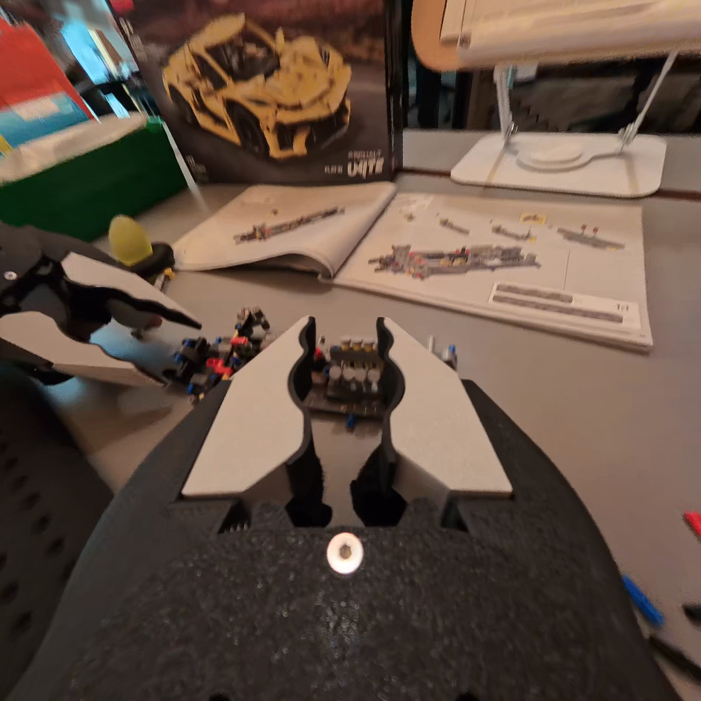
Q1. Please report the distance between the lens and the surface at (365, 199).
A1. 37.8 centimetres

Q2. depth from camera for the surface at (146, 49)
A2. 41.3 centimetres

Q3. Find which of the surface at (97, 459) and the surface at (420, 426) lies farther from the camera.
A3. the surface at (97, 459)

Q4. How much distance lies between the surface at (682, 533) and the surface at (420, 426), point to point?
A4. 16.6 centimetres

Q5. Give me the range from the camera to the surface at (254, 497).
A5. 6.3 centimetres

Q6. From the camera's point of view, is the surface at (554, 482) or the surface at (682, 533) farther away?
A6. the surface at (682, 533)

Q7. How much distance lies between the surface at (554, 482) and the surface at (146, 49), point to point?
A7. 65.9 centimetres

